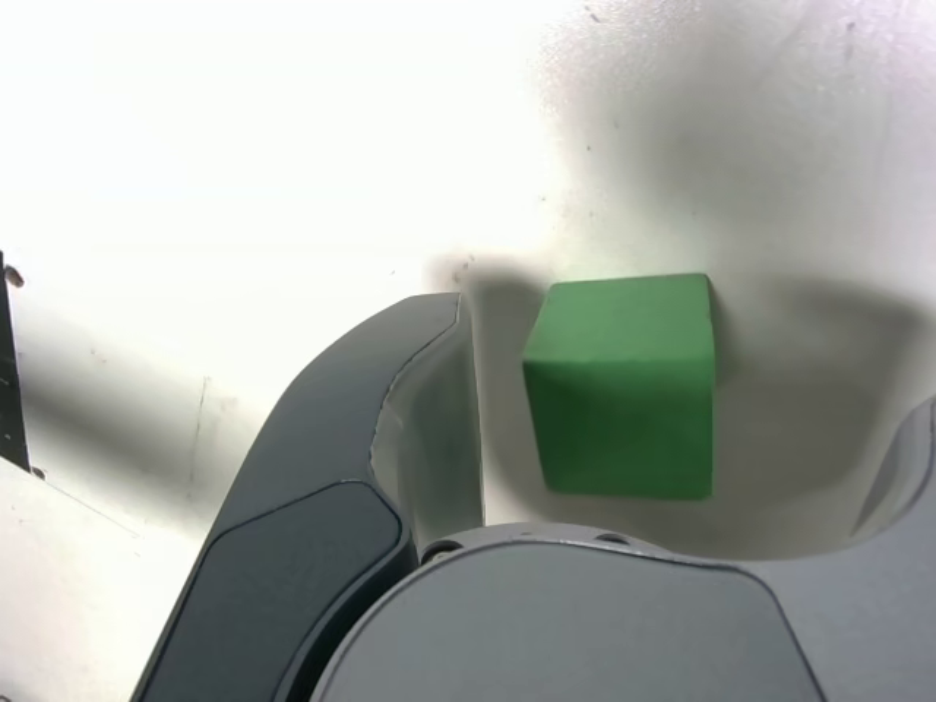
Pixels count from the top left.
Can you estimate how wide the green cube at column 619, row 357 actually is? 4 cm.
